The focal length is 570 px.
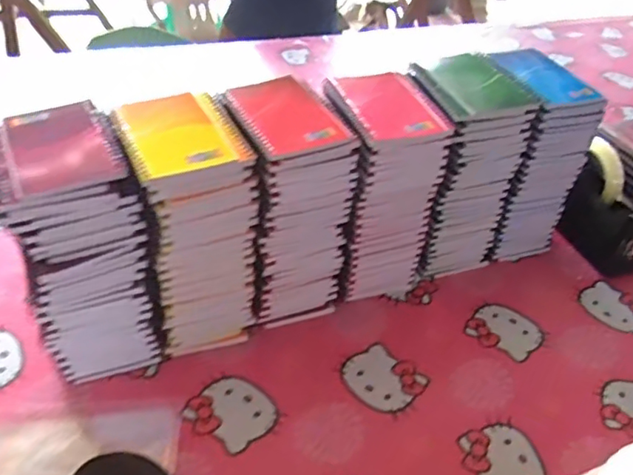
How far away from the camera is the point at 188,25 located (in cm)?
264.0

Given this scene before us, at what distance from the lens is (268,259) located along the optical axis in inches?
22.98

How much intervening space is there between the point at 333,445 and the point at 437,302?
0.735 ft

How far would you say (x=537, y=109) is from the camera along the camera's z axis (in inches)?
23.10

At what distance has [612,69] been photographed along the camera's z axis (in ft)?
3.932

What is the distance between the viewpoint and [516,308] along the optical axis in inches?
26.41

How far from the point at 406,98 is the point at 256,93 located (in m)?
0.158

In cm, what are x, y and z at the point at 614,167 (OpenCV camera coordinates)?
(39.2, -9.2, 72.7)

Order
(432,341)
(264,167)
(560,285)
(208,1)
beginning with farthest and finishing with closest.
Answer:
(208,1), (560,285), (432,341), (264,167)

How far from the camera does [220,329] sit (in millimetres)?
612

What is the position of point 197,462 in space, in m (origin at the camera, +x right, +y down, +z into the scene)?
(-0.107, 0.202, 0.521)

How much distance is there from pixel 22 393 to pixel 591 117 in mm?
658

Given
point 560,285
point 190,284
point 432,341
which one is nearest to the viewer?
point 190,284

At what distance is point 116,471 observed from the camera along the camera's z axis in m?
0.493

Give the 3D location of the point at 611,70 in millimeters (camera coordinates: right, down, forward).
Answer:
(640, -361, 1196)

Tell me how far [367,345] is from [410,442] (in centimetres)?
11.6

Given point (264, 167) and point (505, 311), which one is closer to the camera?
point (264, 167)

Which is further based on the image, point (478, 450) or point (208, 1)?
point (208, 1)

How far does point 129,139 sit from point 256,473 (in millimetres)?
316

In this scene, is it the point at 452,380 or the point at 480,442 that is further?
the point at 452,380

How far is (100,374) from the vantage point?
0.586 metres

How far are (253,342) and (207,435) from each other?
0.114 m

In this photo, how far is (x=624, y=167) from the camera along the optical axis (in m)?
0.734
